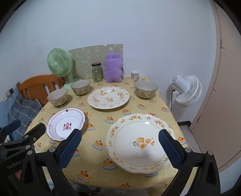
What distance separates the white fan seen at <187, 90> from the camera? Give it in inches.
It's about 22.6 inches away.
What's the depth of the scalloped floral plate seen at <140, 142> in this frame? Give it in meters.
I'd say 0.269 meters.
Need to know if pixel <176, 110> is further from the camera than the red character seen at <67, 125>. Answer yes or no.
yes
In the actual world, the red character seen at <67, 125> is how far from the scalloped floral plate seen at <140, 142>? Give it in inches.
Roughly 11.0 inches in a straight line.
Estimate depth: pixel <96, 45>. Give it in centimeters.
Looks like 59.1 centimeters.
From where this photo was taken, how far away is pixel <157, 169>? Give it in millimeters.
The camera is 169 millimeters from pixel <157, 169>.
